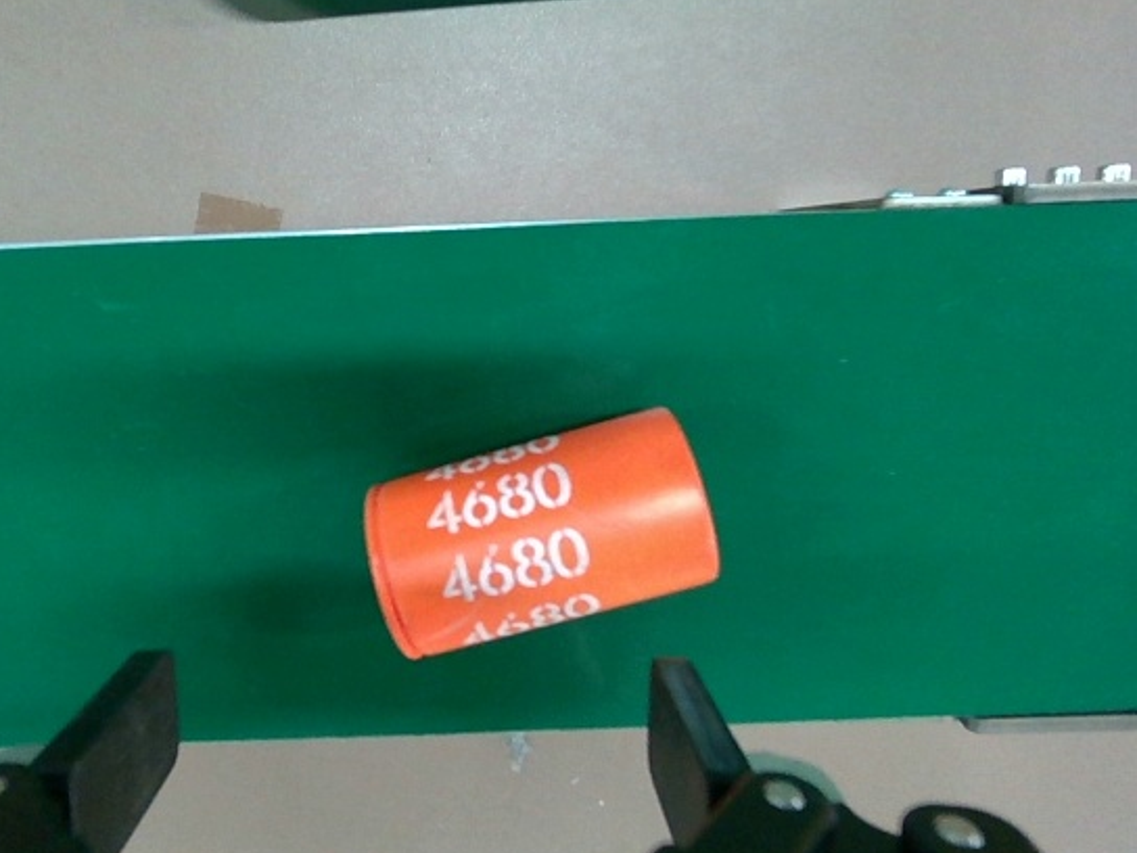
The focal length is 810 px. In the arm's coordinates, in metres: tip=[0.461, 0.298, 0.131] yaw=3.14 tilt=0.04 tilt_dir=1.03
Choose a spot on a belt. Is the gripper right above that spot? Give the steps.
Belt: pixel (540, 684)
Spot straight below the gripper: (427, 630)
Gap right in the picture: about 0.029 m
Gap up in the picture: about -0.037 m
Picture right, in the arm's axes = (cos(yaw), sin(yaw)) = (cos(3.14), sin(3.14)) = (-1.000, 0.002)
Picture up, in the arm's axes = (-sin(yaw), cos(yaw)) = (-0.002, -1.000)
Move = gap right * picture right + gap up * picture up = 0.029 * (-1.000, 0.002) + (-0.037) * (-0.002, -1.000) = (-0.029, 0.037) m
Target = tip + move = (0.461, 0.298) + (-0.029, 0.037) = (0.432, 0.335) m
Distance to move = sqrt((-0.029)^2 + 0.037^2) = 0.047 m
Lined up (within 0.02 m)? 0.047 >= 0.02, so no
